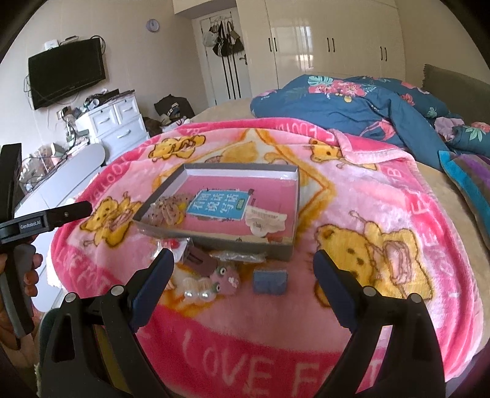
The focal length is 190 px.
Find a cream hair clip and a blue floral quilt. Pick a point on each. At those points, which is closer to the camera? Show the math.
Cream hair clip: at (265, 219), depth ≈ 30.4 cm
Blue floral quilt: at (352, 104), depth ≈ 49.6 cm
Comparison: 30.4 < 49.6
Answer: cream hair clip
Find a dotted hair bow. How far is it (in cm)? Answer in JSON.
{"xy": [170, 208], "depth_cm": 34.4}
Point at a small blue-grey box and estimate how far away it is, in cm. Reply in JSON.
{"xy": [270, 281], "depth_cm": 21.6}
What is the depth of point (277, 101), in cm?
69.3
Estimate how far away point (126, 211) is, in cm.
41.7
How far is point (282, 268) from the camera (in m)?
0.258
